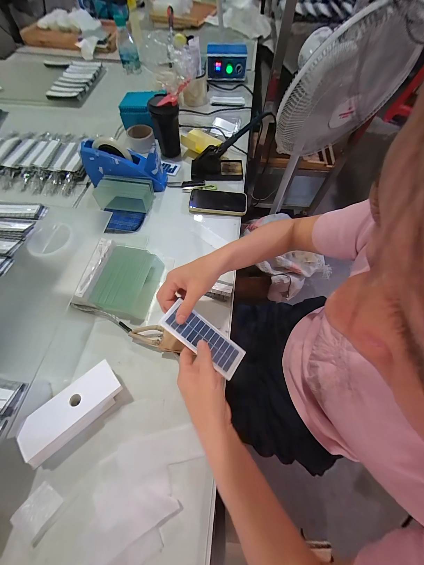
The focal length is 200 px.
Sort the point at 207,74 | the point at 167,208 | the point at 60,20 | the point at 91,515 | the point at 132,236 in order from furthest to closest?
the point at 60,20
the point at 207,74
the point at 167,208
the point at 132,236
the point at 91,515

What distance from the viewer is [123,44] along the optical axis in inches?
24.86

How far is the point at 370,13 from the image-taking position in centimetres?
45.0

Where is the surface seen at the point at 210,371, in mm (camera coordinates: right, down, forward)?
(-2, 122, 272)

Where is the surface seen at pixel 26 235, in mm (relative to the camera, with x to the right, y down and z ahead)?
(-380, -97, 408)

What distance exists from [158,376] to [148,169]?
0.533 m

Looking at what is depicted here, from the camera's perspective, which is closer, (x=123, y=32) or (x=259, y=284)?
(x=123, y=32)

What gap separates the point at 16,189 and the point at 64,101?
0.484 meters

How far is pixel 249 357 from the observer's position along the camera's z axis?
1.697 ft

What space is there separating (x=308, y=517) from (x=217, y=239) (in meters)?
1.198

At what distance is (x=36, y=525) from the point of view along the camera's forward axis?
0.289 m

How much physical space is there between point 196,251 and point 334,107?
65.5cm

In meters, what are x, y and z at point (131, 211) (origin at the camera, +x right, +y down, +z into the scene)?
(-0.227, -0.198, 0.559)

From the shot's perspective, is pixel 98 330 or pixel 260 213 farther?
pixel 260 213

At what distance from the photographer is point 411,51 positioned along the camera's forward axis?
1.921 ft

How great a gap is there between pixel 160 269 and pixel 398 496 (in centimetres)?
47.9

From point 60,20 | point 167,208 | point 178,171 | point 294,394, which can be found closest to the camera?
point 294,394

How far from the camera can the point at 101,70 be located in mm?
883

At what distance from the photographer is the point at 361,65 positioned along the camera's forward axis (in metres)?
0.550

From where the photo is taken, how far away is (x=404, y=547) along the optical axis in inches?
6.91

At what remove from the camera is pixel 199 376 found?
269 mm

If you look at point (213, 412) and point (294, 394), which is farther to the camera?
point (294, 394)

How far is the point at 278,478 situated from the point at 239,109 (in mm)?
1627
